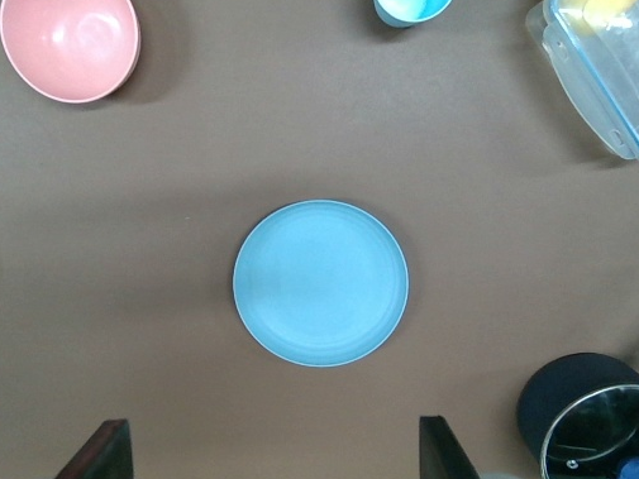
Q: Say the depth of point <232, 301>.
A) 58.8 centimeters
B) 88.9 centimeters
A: A) 58.8 centimeters
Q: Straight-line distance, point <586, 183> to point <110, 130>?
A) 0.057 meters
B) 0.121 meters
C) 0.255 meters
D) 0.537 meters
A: D) 0.537 meters
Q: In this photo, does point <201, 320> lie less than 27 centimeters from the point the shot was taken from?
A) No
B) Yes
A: A) No
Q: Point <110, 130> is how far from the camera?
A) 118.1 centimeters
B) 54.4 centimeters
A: B) 54.4 centimeters
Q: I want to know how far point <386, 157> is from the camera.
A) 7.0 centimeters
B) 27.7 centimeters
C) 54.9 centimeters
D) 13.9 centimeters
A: C) 54.9 centimeters
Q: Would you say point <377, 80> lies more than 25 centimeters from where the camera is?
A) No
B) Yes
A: B) Yes
